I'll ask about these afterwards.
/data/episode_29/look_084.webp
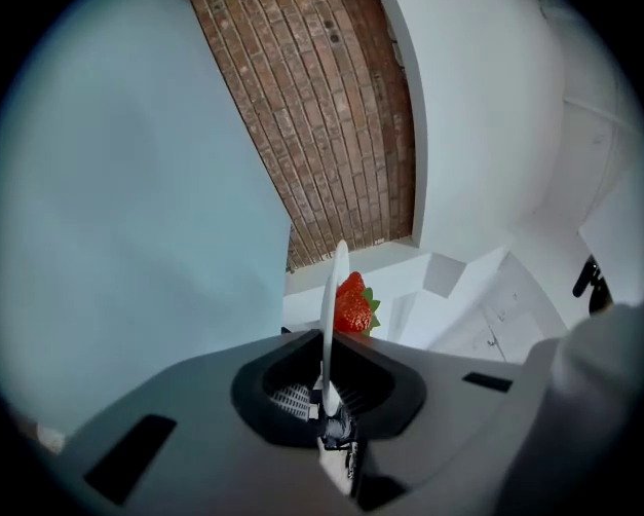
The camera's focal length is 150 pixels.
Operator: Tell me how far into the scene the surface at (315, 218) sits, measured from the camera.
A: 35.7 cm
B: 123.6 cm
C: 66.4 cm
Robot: C
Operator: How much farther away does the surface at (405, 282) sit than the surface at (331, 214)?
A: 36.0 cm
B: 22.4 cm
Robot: B
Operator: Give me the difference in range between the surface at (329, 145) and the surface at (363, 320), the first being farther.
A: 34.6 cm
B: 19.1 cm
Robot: A
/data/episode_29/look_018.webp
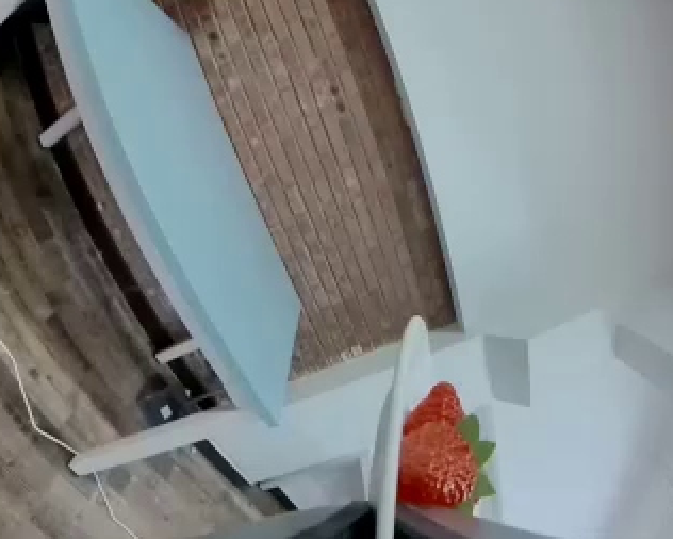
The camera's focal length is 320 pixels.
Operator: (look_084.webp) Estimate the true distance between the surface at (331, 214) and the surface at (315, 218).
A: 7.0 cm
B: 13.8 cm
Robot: A
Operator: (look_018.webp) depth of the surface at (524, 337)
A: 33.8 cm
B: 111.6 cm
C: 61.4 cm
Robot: B
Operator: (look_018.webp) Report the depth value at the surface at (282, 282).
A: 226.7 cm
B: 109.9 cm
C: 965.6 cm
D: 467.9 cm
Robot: B
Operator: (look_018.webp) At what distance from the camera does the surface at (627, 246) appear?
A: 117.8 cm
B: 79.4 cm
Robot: A
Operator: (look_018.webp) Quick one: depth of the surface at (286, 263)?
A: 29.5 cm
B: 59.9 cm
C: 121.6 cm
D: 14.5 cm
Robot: C
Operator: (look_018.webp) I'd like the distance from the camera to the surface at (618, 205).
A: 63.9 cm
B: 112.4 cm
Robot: B
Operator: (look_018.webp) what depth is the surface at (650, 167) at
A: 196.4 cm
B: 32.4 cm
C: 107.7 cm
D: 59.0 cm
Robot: C
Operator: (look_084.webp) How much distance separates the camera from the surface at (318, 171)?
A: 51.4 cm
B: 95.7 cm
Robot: A
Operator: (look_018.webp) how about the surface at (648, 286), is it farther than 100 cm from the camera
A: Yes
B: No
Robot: A
